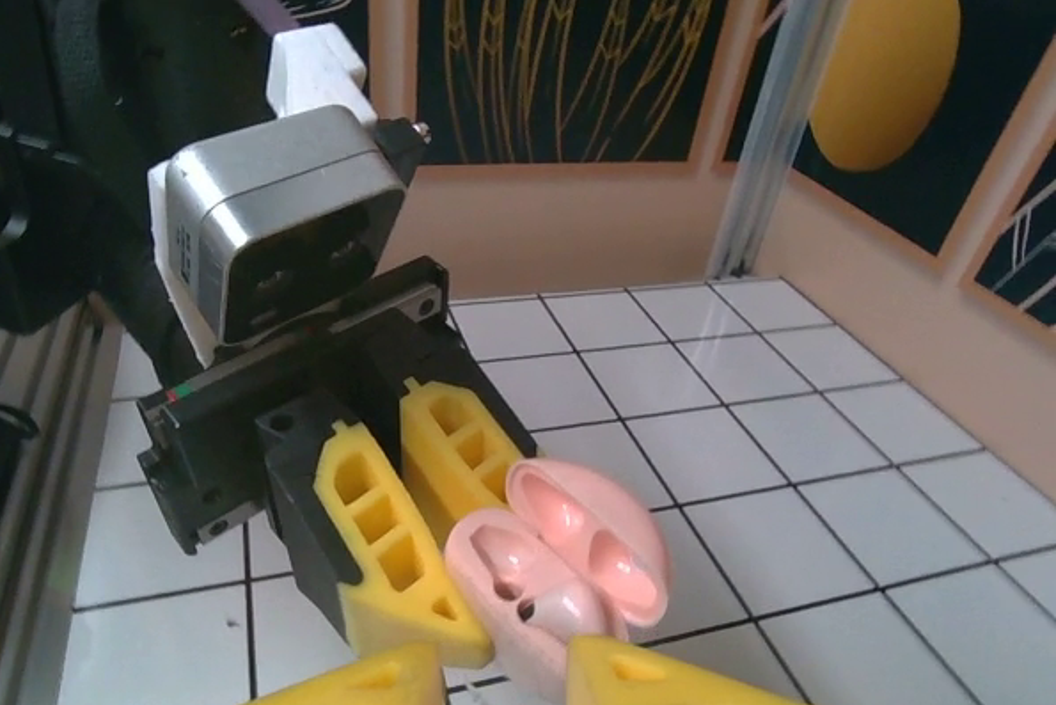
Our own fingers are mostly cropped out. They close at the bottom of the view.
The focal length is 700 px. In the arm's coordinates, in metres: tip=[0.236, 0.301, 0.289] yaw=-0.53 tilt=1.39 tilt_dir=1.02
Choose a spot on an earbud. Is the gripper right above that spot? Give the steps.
Earbud: at (568, 611)
Going straight down, the gripper lands: below the image
Error right in the image ≈ 0.019 m
Error up in the image ≈ 0.039 m
Image right, in the arm's axes = (cos(yaw), sin(yaw)) = (cos(-0.53), sin(-0.53)) = (0.863, -0.506)
Image up, in the arm's axes = (-sin(yaw), cos(yaw)) = (0.506, 0.863)
Move = error right × image right + error up × image up = 0.019 × (0.863, -0.506) + 0.039 × (0.506, 0.863) = (0.036, 0.024) m
Target = tip + move = (0.236, 0.301) + (0.036, 0.024) = (0.272, 0.325) m
Distance to move = √(0.036² + 0.024²) = 0.043 m
Lined up (within 0.02 m)? 0.043 ≥ 0.02, so no
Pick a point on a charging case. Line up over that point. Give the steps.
Charging case: at (577, 540)
Going straight down, the gripper lands: below the image
Error right in the image ≈ 0.022 m
Error up in the image ≈ 0.057 m
Image right, in the arm's axes = (cos(yaw), sin(yaw)) = (cos(-0.53), sin(-0.53)) = (0.863, -0.506)
Image up, in the arm's axes = (-sin(yaw), cos(yaw)) = (0.506, 0.863)
Move = error right × image right + error up × image up = 0.022 × (0.863, -0.506) + 0.057 × (0.506, 0.863) = (0.048, 0.038) m
Target = tip + move = (0.236, 0.301) + (0.048, 0.038) = (0.284, 0.339) m
Distance to move = √(0.048² + 0.038²) = 0.061 m
Already lined up (within 0.02 m)? 0.061 ≥ 0.02, so no
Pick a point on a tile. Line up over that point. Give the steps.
Tile: at (774, 549)
Going straight down, the gripper lands: below the image
Error right in the image ≈ 0.228 m
Error up in the image ≈ 0.280 m
Image right, in the arm's axes = (cos(yaw), sin(yaw)) = (cos(-0.53), sin(-0.53)) = (0.863, -0.506)
Image up, in the arm's axes = (-sin(yaw), cos(yaw)) = (0.506, 0.863)
Move = error right × image right + error up × image up = 0.228 × (0.863, -0.506) + 0.280 × (0.506, 0.863) = (0.338, 0.126) m
Target = tip + move = (0.236, 0.301) + (0.338, 0.126) = (0.574, 0.427) m
Distance to move = √(0.338² + 0.126²) = 0.361 m
Already lined up (within 0.02 m)? 0.361 ≥ 0.02, so no
